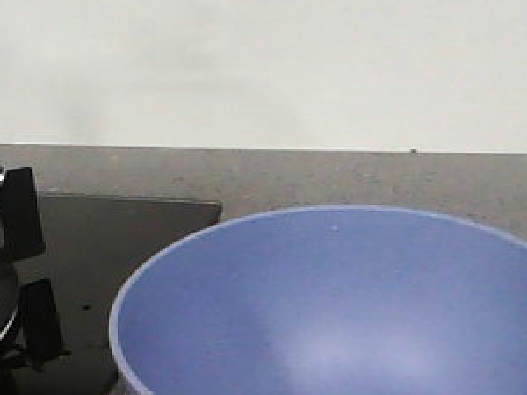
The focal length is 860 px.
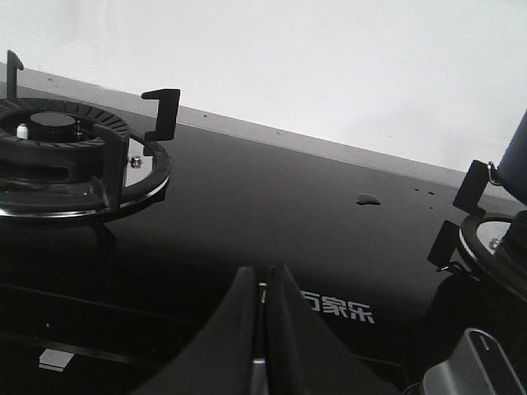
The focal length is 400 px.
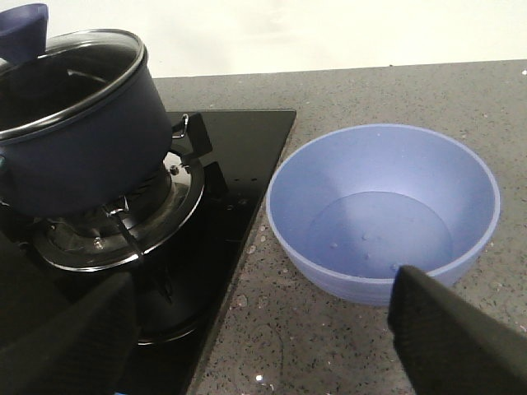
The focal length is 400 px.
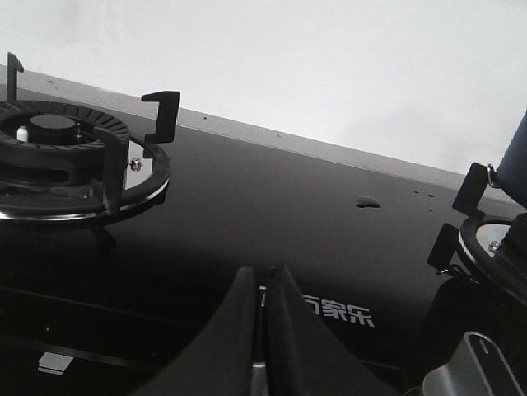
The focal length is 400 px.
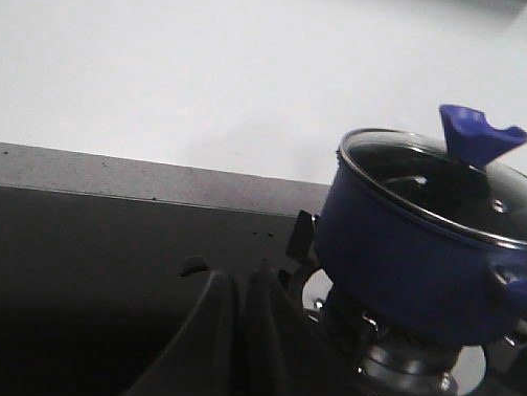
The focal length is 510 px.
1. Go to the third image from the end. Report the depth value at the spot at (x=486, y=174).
around 26.2 centimetres
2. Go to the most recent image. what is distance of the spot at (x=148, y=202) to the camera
around 52.5 centimetres
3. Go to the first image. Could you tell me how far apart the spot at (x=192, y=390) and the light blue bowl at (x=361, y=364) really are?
around 7.4 centimetres
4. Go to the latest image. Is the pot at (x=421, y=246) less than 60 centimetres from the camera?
yep
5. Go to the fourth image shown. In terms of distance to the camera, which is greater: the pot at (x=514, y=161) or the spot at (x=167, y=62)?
the spot at (x=167, y=62)
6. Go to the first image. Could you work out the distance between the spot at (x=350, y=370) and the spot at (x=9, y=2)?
around 40.3 centimetres
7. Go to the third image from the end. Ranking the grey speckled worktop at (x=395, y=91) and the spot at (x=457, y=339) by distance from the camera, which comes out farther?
the grey speckled worktop at (x=395, y=91)
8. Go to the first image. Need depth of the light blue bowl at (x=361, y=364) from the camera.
around 34.6 centimetres
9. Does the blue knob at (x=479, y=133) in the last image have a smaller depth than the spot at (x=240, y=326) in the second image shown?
nope
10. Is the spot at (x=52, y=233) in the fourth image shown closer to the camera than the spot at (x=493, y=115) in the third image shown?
yep
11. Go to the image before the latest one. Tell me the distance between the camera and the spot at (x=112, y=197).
around 26.4 centimetres
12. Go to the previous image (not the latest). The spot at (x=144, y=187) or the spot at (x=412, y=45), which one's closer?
the spot at (x=144, y=187)
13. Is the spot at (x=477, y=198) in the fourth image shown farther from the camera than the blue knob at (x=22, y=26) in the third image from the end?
yep
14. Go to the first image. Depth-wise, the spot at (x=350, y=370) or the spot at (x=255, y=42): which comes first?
the spot at (x=350, y=370)
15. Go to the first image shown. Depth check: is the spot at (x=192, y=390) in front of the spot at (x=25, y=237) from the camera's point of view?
yep
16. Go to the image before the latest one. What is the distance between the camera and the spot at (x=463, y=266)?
around 32.6 centimetres
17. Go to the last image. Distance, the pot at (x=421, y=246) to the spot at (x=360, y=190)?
around 5.0 centimetres
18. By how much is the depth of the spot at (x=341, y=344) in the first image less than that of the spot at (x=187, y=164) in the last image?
26.3 centimetres
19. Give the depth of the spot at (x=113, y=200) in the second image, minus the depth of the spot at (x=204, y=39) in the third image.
-31.4 centimetres
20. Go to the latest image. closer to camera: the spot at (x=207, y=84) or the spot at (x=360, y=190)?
the spot at (x=360, y=190)
